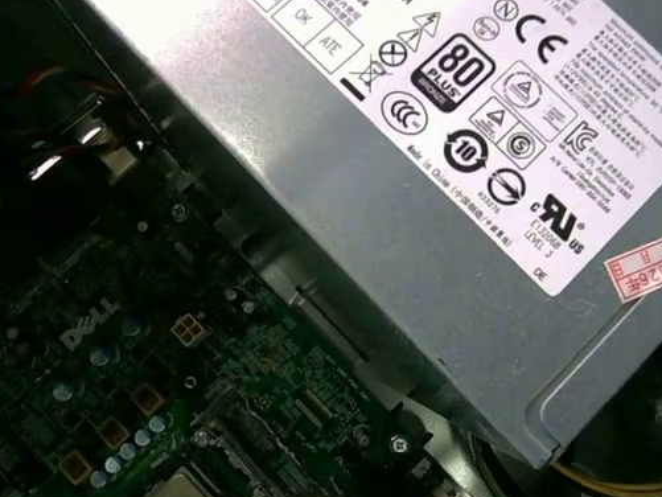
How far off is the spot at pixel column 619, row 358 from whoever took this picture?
approximately 75 mm
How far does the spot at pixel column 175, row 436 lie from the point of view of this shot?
approximately 205 mm
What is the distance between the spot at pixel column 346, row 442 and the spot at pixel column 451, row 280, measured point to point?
approximately 150 mm
